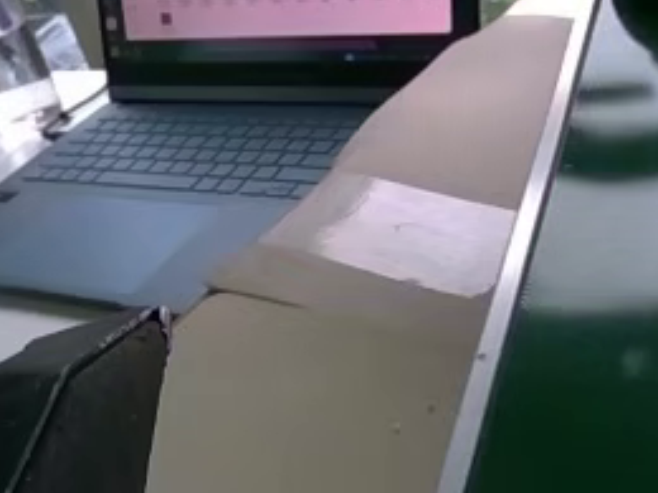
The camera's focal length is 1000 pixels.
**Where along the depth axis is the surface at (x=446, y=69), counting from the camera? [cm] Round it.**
64 cm

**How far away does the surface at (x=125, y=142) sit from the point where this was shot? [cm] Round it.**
83 cm

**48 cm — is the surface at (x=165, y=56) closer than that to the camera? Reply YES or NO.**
NO

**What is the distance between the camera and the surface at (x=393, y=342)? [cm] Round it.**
39 cm

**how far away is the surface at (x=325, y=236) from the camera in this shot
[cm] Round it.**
47 cm

